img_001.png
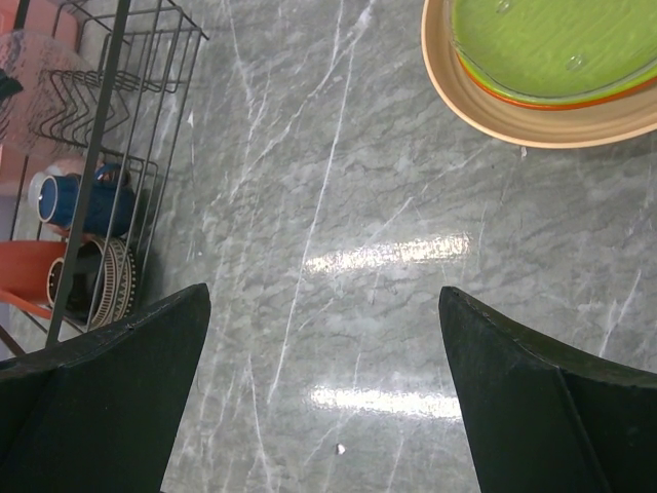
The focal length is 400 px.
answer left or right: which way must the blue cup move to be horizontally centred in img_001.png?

right

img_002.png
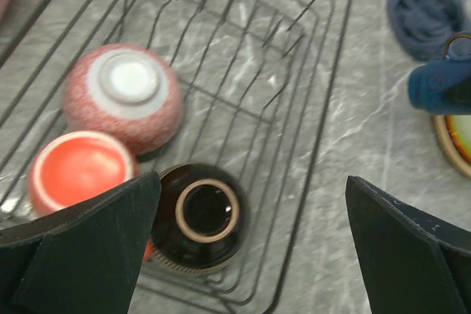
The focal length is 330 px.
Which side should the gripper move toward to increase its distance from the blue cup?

left

